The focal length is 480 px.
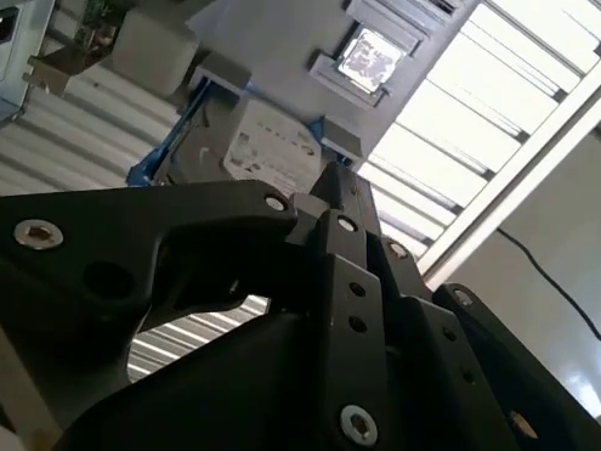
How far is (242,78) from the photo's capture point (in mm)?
322

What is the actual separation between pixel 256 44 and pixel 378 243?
247 millimetres

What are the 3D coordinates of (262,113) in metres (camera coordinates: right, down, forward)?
(-0.025, -0.076, 0.325)

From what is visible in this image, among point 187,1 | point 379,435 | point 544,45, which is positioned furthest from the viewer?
point 544,45

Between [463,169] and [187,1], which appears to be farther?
[463,169]

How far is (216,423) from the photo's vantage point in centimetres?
6.4

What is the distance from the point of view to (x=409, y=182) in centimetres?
39.1

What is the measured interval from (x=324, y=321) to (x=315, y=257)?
0.087 feet

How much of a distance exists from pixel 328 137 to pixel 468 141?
4.65 inches

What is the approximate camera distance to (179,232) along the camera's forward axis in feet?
0.293

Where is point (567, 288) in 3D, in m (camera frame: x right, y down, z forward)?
(0.782, 0.186, 1.368)

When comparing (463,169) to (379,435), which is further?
(463,169)

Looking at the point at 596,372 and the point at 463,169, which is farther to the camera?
the point at 596,372

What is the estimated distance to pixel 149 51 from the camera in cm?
19.9

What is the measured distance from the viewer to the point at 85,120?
374 millimetres

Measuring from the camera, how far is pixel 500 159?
372 millimetres

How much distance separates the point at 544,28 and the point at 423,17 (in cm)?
8.8

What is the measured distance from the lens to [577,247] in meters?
1.289

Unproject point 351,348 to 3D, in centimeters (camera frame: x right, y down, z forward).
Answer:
(0.8, 1.9, 7.5)

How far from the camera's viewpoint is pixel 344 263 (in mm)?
98

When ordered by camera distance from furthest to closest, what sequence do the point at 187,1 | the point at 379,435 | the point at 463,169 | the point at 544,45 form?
the point at 463,169 → the point at 544,45 → the point at 187,1 → the point at 379,435

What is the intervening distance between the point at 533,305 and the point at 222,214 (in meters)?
1.516

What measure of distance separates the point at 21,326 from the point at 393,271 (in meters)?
0.073
